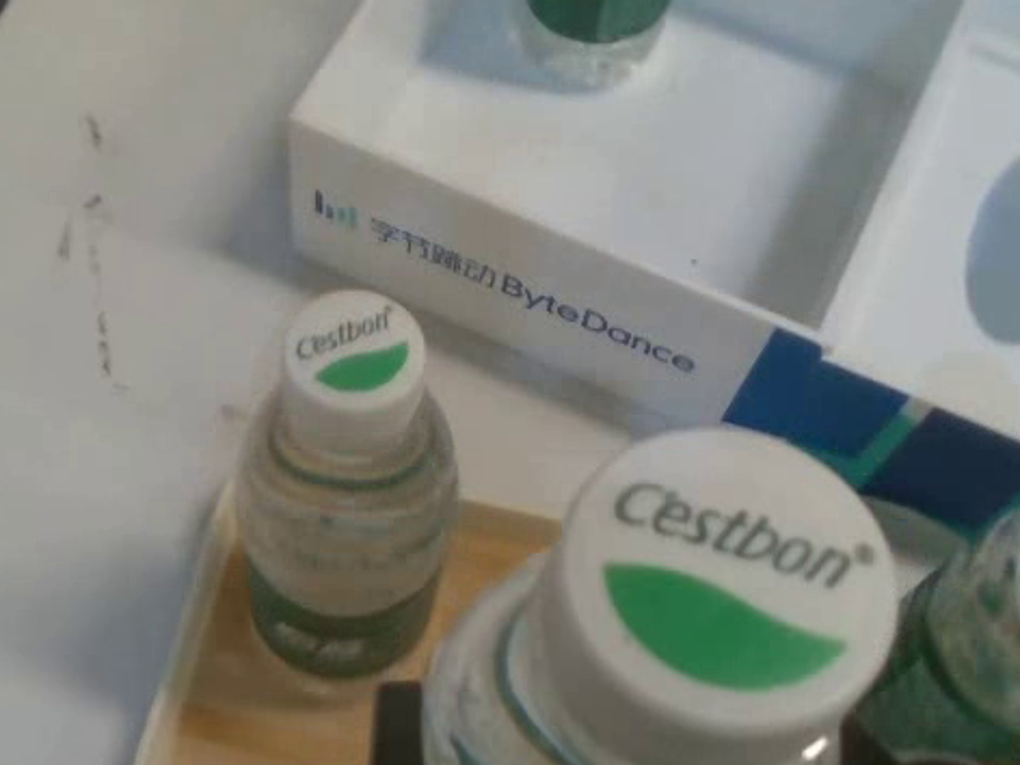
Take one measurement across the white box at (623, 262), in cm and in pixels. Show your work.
Actual size ≈ 22.9 cm
Opposite edges: (325, 262), (969, 262)
Size in the image = 969 − 325 = 644 px
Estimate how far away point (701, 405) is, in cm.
47.9
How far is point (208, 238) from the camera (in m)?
0.523
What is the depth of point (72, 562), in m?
0.465
